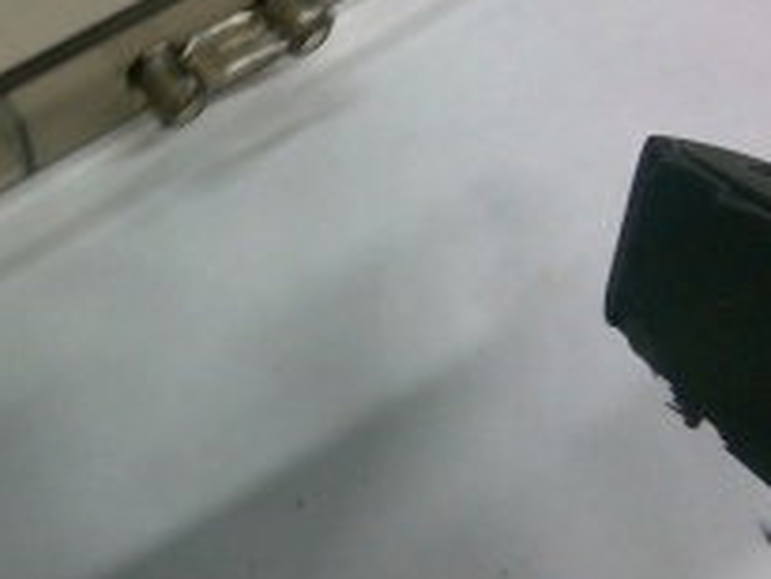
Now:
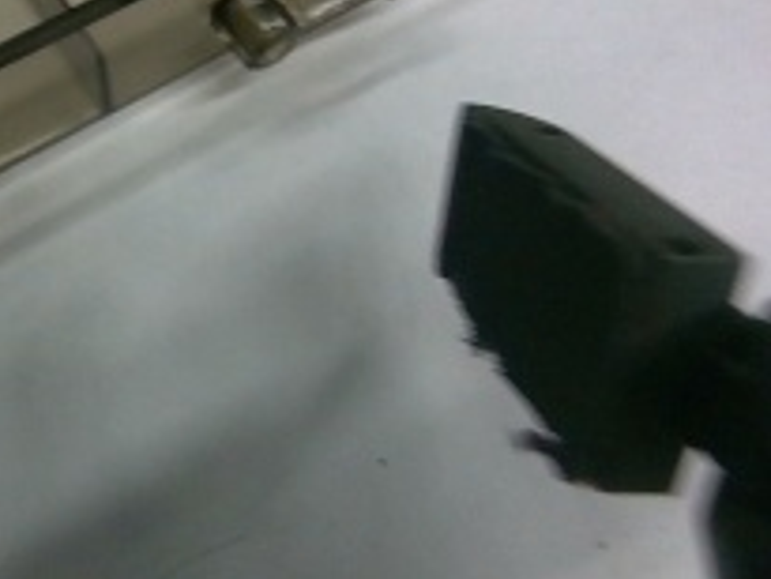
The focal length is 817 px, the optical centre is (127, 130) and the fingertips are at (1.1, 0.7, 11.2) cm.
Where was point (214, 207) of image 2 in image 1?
[139, 260]
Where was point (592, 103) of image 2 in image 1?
[488, 150]
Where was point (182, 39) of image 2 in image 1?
[100, 101]
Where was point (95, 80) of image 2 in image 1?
[18, 142]
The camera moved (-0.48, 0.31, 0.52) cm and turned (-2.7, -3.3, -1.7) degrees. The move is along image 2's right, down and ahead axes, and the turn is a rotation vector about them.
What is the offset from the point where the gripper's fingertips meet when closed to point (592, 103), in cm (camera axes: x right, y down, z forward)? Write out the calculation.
Match in image 1: (488, 150)
Lens distortion: small
With the camera's turn undone = (488, 150) rotated by (2.7, 3.3, 1.7) degrees = (545, 123)
Disparity in x = 545 - 592 = -47 px
Pixels from centre = 545 - 127 = 418 px
Depth = (focal length * move right - pixels from centre * move ahead) / disparity = (817 * (-0.48) - 418 * 0.52) / (-47) = (-392.16 - 217.36) / (-47) = -609.52 / (-47) = 13.0 cm
Right of the camera = (x - centre x) * depth / focal length = (592 - 127) * 13.0 / 817 = 7.4 cm
Down from the camera = (y - centre y) * depth / focal length = (103 - 130) * 13.0 / 817 = -0.4 cm
Offset = (right, down, depth) - fingertips = (7.4, -0.4, 13.0) - (1.1, 0.7, 11.2) = (6.3, -1.1, 1.8) cm
Between the fingers? no
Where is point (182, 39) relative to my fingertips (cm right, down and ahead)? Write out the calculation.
Match in image 1: (100, 101)
Lens distortion: small
With the camera's turn undone = (100, 101) rotated by (2.7, 3.3, 1.7) degrees = (149, 62)
Disparity in x = 149 - 182 = -33 px
Pixels from centre = 149 - 127 = 22 px
Depth = (focal length * move right - pixels from centre * move ahead) / disparity = (817 * (-0.48) - 22 * 0.52) / (-33) = (-392.16 - 11.44) / (-33) = -403.6 / (-33) = 12.2 cm
Right of the camera = (x - centre x) * depth / focal length = (182 - 127) * 12.2 / 817 = 0.8 cm
Down from the camera = (y - centre y) * depth / focal length = (39 - 130) * 12.2 / 817 = -1.4 cm
Offset = (right, down, depth) - fingertips = (0.8, -1.4, 12.2) - (1.1, 0.7, 11.2) = (-0.3, -2.1, 1.0) cm
Between the fingers? no
